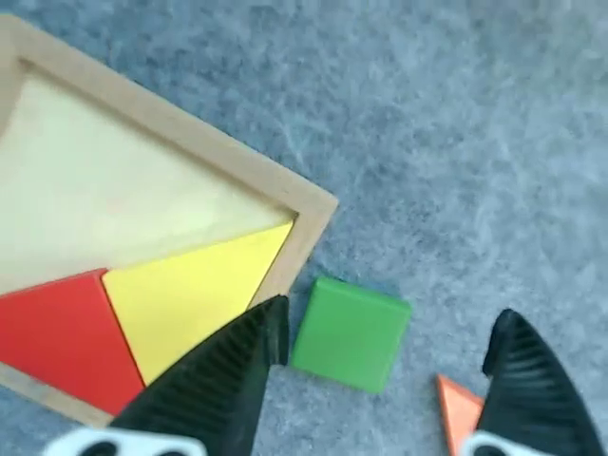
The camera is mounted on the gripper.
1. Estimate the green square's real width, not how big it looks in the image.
36 millimeters
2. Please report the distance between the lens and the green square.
152 millimeters
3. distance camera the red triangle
152 millimeters
